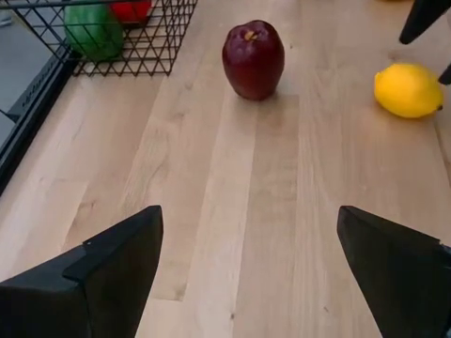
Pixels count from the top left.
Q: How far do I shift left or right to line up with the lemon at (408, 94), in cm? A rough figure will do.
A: 17 cm to the right
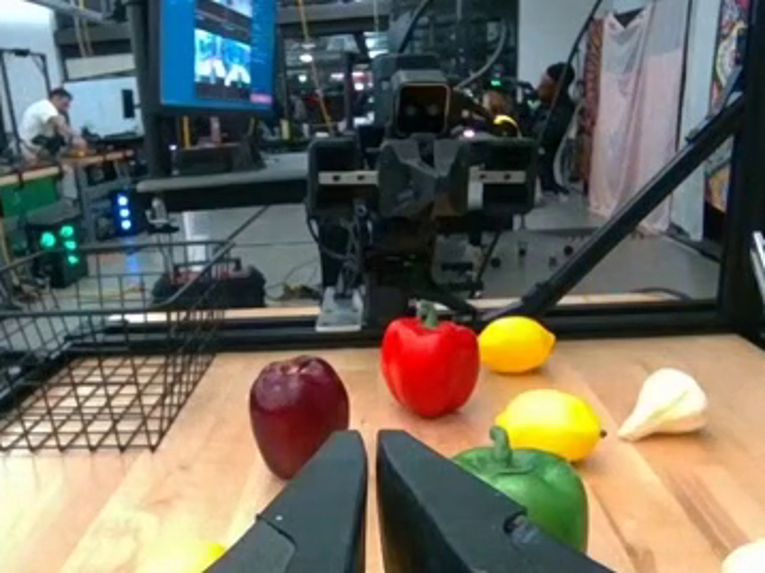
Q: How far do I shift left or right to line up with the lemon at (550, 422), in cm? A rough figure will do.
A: 16 cm to the right
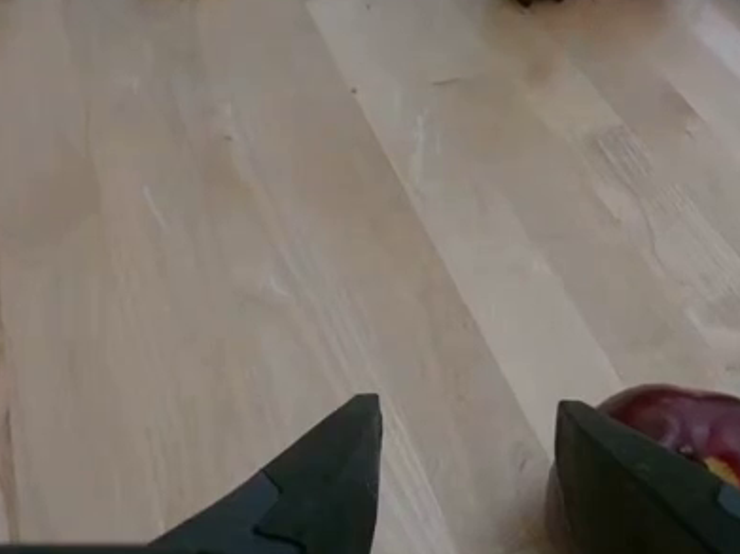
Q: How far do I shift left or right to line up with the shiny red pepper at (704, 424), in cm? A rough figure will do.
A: 7 cm to the right
